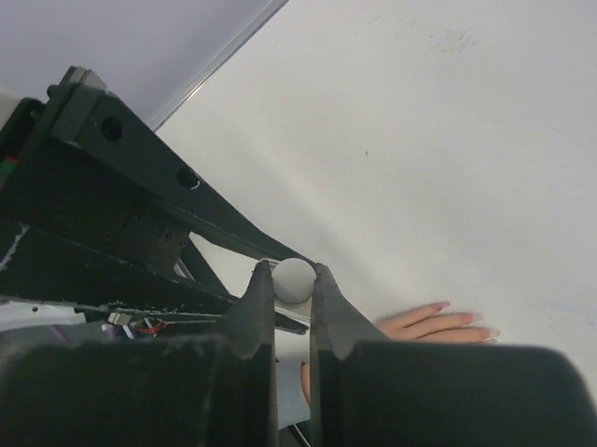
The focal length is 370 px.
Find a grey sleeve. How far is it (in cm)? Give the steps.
Pixel: (293, 409)
Edges: (290, 361), (294, 423)
Size in the image = sqrt((294 - 290)^2 + (423 - 361)^2) = 62 px
True size ≈ 6.7 cm
Depth = focal length * true size / size in the image = 370 * 6.7 / 62 = 40.0 cm
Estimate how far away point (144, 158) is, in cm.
12.7
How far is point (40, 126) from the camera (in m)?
0.111
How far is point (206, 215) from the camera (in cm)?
14.5
